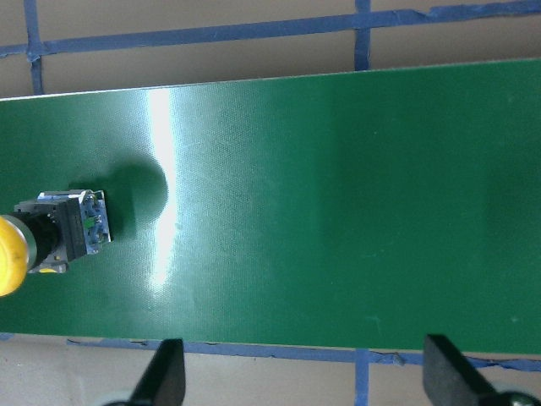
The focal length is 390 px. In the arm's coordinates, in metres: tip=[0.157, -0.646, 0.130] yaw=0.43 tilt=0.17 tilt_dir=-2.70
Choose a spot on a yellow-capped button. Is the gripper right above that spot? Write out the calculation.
Yellow-capped button: at (13, 249)
Spot straight below the gripper: (311, 294)
Gap right in the picture ~ -0.134 m
Gap up in the picture ~ 0.036 m
Picture right, in the arm's axes = (cos(yaw), sin(yaw)) = (cos(0.43), sin(0.43)) = (0.909, 0.417)
Picture up, in the arm's axes = (-sin(yaw), cos(yaw)) = (-0.417, 0.909)
Move = gap right * picture right + gap up * picture up = -0.134 * (0.909, 0.417) + 0.036 * (-0.417, 0.909) = (-0.137, -0.023) m
New position = tip + move = (0.157, -0.646) + (-0.137, -0.023) = (0.020, -0.669) m
Distance to move = sqrt((-0.137)**2 + (-0.023)**2) = 0.139 m
Lined up (within 0.02 m)? 0.139 >= 0.02, so no
